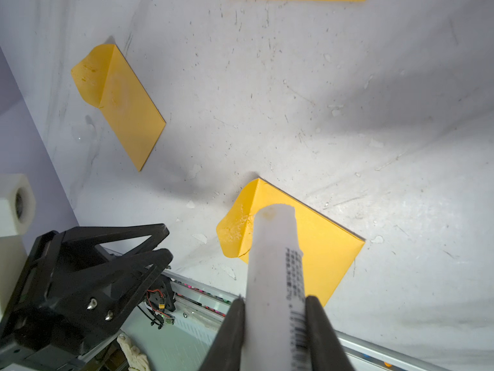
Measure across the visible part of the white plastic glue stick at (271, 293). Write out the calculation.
Real size ≈ 2.3 cm
Edge pixels: (246, 294), (304, 293)
Size in pixels = √((304 − 246)² + (294 − 293)²) = 58 px
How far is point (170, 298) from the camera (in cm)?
40.7
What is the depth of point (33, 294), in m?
0.155
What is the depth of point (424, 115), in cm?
13.8
